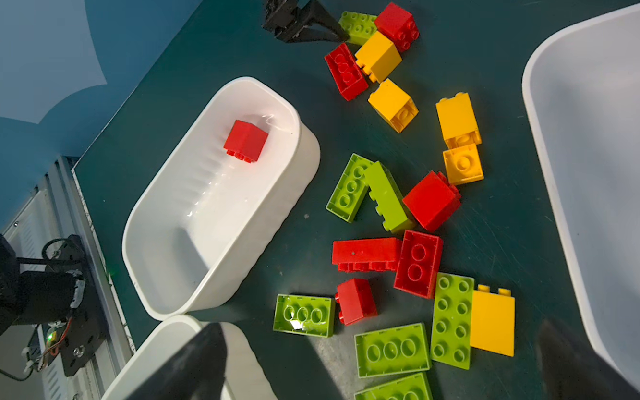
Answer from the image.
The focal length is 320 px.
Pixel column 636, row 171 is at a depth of 22 centimetres.
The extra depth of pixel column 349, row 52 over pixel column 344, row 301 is 7 centimetres.
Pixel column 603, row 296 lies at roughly 22 centimetres from the camera.
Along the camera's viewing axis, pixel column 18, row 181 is 73 centimetres out.
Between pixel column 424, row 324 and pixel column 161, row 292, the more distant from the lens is pixel column 161, row 292.
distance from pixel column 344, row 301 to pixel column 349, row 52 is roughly 26 centimetres
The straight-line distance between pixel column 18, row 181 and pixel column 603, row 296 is 94 centimetres.
